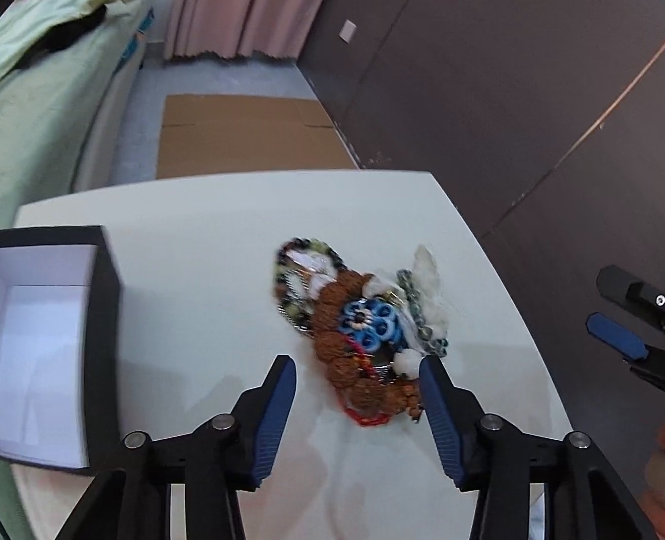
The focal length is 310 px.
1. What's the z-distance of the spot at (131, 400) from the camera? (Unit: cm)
13.8 cm
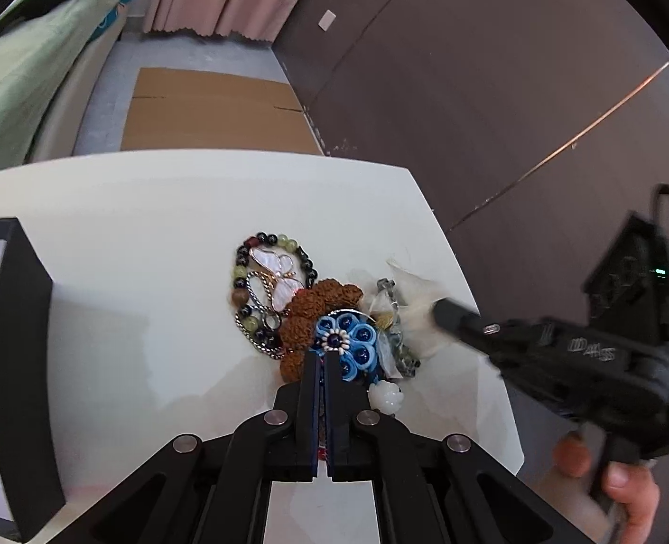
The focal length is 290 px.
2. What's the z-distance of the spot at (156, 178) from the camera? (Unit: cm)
15.9 cm
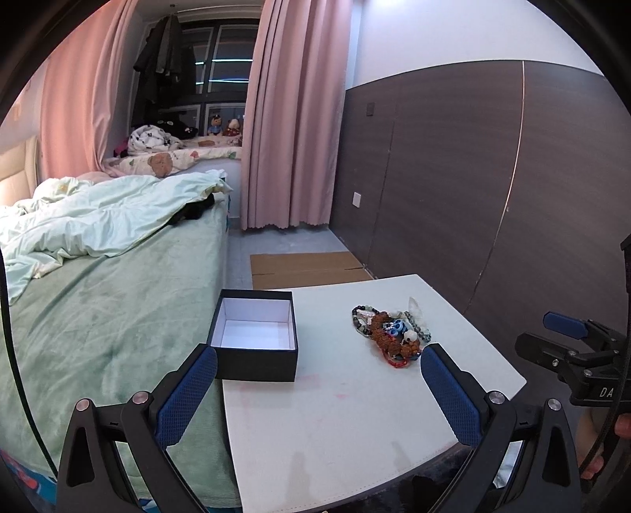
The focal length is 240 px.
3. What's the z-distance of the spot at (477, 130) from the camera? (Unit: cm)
61.6 cm
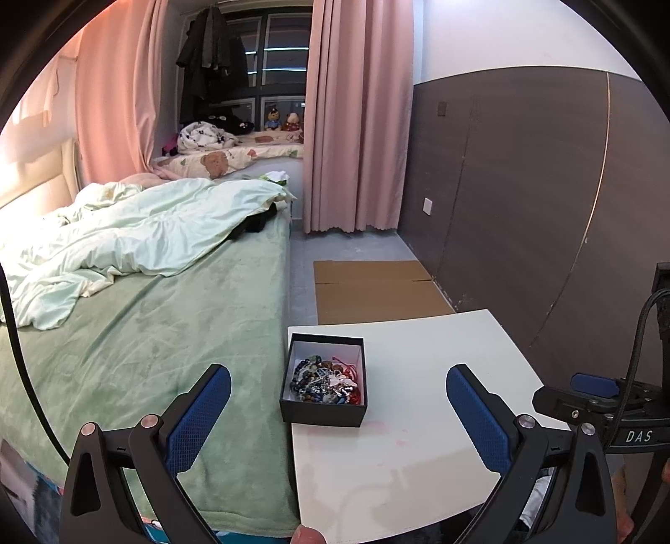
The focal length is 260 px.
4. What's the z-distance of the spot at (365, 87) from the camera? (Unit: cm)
126.1 cm
